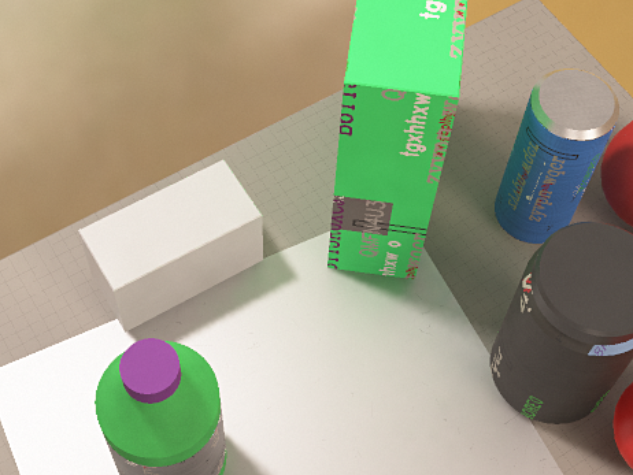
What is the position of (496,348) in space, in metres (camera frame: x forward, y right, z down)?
(0.684, 0.112, 0.069)

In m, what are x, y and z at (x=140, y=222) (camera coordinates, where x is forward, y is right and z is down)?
(0.683, -0.110, -0.009)

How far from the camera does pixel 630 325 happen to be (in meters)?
0.580

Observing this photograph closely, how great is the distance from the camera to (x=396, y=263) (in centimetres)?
72.2

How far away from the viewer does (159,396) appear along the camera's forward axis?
1.790 feet

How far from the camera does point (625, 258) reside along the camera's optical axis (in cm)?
60.0

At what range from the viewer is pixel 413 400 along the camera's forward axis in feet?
2.286

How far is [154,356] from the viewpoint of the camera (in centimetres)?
55.0

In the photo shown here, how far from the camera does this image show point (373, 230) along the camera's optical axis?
27.12 inches

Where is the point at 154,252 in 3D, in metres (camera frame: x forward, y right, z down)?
(0.673, -0.100, 0.009)

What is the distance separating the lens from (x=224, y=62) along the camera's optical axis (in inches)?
39.09

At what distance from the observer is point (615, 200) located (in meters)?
0.732
